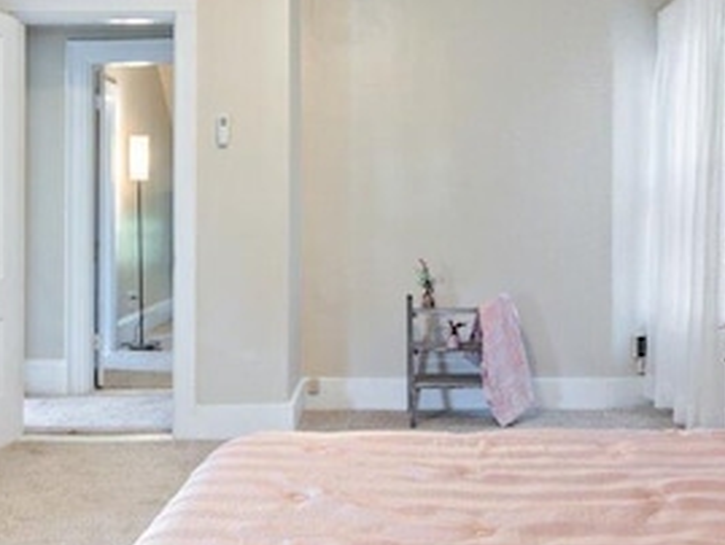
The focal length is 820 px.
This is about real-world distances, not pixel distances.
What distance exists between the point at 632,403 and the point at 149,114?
4660mm

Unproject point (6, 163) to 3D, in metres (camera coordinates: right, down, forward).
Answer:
(-1.71, -0.53, 3.93)

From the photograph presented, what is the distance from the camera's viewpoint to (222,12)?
13.0ft

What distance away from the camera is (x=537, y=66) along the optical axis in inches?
178

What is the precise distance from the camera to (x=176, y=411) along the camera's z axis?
13.5 feet

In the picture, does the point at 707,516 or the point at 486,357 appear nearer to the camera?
the point at 707,516

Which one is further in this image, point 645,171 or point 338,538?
point 645,171

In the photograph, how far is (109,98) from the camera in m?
5.57

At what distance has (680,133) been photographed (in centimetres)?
400

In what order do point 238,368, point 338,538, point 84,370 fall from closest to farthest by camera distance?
point 338,538
point 238,368
point 84,370

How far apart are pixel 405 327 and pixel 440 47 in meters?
1.58

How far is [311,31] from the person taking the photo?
451 centimetres

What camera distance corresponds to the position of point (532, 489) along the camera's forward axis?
5.70ft

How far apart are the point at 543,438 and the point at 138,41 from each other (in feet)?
12.9

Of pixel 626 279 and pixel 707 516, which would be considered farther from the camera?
pixel 626 279

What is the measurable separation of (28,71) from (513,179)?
3.10 meters

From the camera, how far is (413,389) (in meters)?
4.32

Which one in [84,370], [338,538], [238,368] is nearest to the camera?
[338,538]

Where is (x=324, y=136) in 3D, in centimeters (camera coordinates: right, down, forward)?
(-21, -77, 457)

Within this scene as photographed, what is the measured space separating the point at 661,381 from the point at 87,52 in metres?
3.90

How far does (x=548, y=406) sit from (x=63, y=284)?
303cm

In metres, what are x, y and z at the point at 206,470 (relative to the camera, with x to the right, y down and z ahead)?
(-0.34, 0.43, 1.85)

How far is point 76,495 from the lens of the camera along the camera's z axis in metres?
3.35
